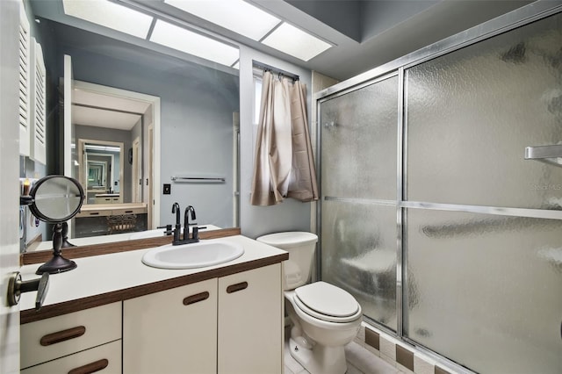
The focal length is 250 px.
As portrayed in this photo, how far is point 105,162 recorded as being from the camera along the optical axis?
4.37 feet

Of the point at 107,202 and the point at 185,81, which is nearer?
the point at 107,202

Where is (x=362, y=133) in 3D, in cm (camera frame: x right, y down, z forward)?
(63, -41, 189)

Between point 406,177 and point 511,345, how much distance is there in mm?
971

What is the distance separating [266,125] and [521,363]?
1.94m

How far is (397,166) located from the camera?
1.63 metres

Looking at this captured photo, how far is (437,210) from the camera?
144cm

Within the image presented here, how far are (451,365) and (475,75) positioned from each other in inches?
62.7

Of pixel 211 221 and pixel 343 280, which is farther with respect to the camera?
pixel 343 280

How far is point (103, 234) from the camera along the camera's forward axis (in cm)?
133

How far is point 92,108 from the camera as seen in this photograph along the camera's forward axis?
1307mm

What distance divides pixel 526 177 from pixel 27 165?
2231mm

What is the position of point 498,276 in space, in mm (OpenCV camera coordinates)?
(1090, 447, 1229)

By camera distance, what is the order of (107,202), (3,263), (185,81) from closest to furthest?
(3,263)
(107,202)
(185,81)

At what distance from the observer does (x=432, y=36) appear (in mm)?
1696

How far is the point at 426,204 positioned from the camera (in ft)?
4.87

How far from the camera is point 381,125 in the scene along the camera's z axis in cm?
175

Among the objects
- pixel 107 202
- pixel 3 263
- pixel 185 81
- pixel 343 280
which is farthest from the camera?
pixel 343 280

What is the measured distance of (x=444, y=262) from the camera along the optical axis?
1418 mm

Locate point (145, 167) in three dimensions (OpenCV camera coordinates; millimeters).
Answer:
(-809, -118, 1461)

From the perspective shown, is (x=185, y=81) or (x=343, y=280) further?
(x=343, y=280)

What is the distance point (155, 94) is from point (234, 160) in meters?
0.64

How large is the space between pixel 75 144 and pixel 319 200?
5.82 feet
